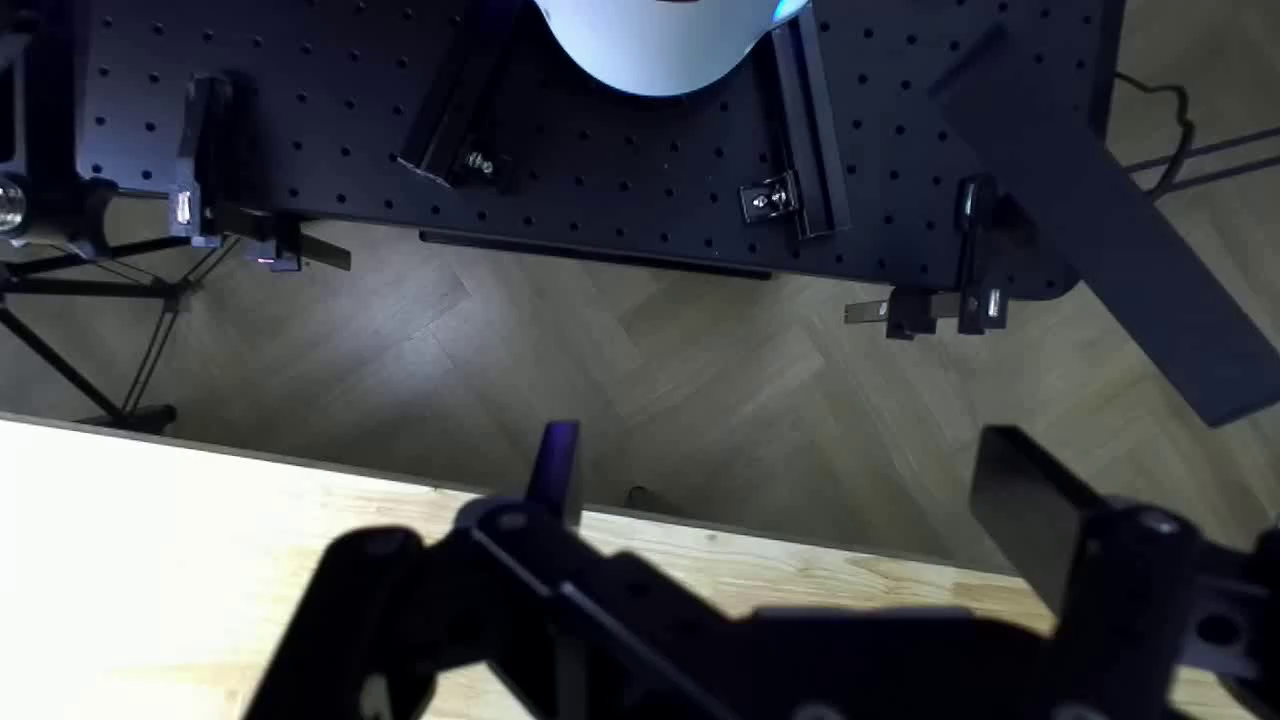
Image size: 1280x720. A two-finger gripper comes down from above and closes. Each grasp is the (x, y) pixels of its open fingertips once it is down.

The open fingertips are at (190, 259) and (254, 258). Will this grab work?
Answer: No

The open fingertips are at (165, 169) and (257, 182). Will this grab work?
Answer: Yes

